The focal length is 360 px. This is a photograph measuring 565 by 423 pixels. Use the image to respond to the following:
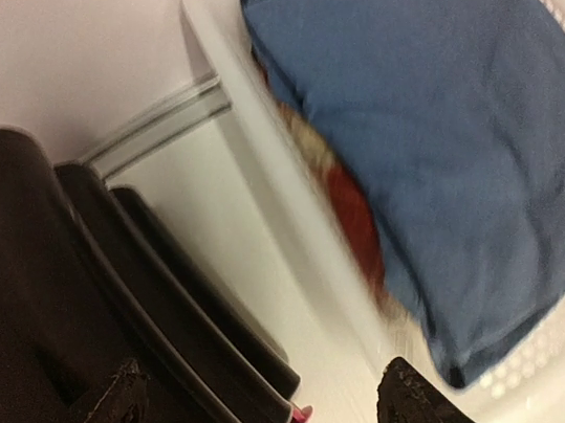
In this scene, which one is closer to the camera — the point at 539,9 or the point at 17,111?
the point at 539,9

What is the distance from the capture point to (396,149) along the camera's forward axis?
189mm

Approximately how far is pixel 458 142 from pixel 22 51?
0.297 meters

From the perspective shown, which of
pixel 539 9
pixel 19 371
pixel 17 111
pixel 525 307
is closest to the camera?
pixel 19 371

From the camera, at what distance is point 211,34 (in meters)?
0.200

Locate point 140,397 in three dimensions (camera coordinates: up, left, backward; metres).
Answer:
(-0.056, 0.041, -0.092)

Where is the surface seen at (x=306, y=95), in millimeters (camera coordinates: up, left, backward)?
(68, -15, -204)

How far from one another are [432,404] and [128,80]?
0.312 meters

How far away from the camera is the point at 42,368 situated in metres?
0.106

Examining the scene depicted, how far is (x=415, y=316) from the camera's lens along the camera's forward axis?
0.158 m

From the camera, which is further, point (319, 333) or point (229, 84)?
point (319, 333)

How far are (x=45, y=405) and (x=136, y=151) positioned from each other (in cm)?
25.1

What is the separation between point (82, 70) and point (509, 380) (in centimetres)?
35.6

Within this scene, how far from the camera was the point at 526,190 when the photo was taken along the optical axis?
18.5 centimetres

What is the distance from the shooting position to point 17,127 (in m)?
0.244

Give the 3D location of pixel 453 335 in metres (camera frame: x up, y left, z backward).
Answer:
(-0.056, -0.077, -0.142)

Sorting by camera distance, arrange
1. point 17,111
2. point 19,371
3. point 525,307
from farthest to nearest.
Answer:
point 17,111 → point 525,307 → point 19,371

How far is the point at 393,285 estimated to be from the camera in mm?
159

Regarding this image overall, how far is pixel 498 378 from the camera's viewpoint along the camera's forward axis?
0.156m

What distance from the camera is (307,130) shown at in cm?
20.9

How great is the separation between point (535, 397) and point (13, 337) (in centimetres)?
24.2

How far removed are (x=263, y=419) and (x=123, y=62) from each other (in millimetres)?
273

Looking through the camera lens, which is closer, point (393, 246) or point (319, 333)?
point (393, 246)
